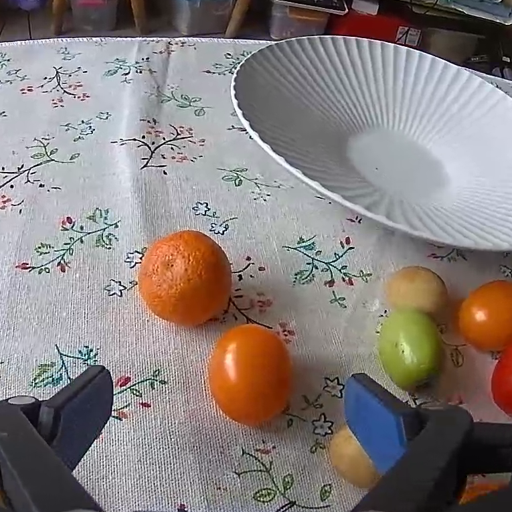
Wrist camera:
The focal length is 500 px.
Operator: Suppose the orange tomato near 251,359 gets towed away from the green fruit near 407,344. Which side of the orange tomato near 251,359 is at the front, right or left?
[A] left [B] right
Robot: A
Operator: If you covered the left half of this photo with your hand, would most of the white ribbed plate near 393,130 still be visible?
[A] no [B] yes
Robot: B
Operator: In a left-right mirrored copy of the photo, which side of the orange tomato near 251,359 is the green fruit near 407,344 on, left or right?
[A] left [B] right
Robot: A
